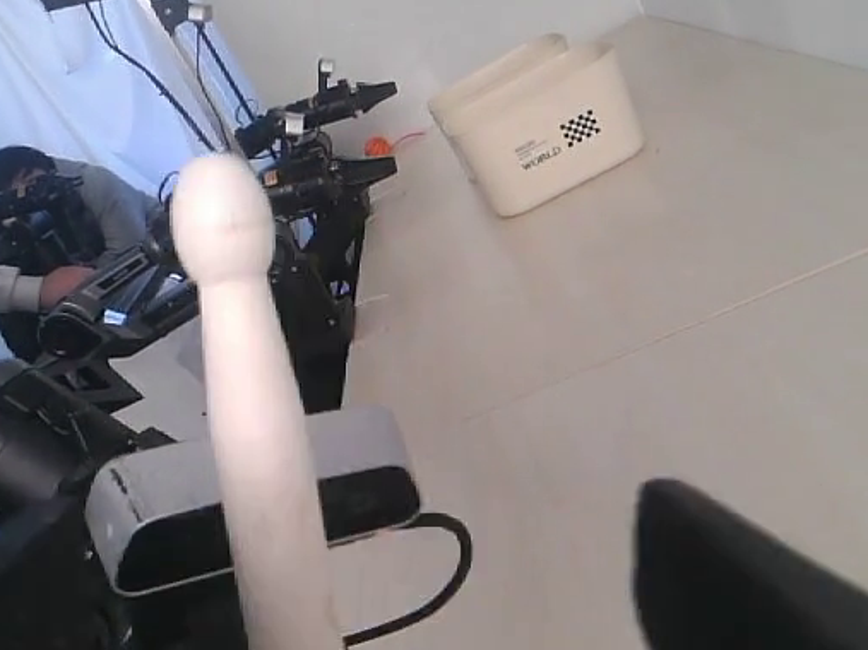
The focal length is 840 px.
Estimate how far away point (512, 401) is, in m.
0.753
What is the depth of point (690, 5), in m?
1.500
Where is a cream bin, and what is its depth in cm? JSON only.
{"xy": [540, 118], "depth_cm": 112.4}
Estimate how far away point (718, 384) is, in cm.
63.2
